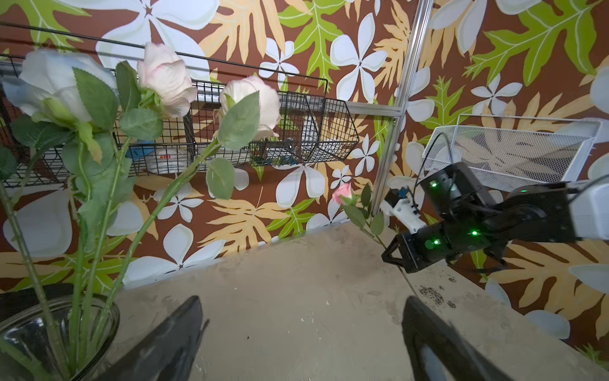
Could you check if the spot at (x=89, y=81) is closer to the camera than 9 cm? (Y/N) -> N
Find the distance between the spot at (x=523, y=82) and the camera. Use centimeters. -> about 50.4 cm
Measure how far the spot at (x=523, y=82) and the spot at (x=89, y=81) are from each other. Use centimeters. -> about 79.4 cm
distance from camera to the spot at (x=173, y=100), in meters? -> about 0.270 m
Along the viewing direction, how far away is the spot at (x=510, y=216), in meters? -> about 0.265 m
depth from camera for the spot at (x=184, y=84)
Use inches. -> about 10.7 in
